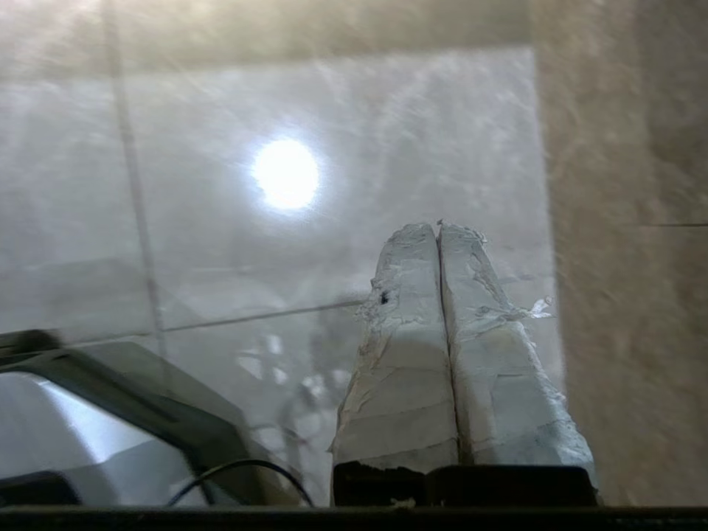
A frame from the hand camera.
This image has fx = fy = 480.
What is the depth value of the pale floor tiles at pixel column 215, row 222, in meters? 0.640 m from the camera.
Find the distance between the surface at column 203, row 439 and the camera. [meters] Somewhere near 0.475 m.
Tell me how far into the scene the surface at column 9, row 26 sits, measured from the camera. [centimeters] The depth is 60.6 cm.
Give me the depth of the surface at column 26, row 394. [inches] The camera is 15.7 in from the surface at column 26, row 394.
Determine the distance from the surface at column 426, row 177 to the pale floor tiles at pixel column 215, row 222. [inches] I'd say 11.5 in.
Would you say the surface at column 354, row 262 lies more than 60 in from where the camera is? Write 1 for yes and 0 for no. 0
